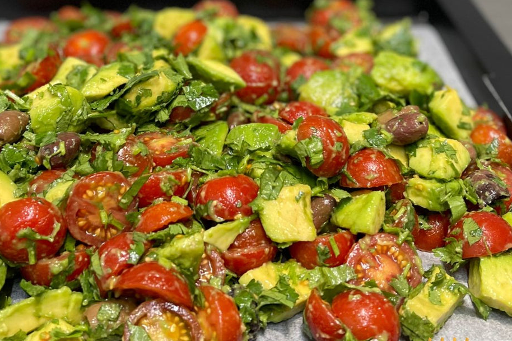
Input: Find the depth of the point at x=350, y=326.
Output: 39.5 cm
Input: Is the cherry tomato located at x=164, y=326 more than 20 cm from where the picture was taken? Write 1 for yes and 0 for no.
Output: 1
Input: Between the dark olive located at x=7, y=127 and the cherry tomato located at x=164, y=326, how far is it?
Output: 10.2 cm
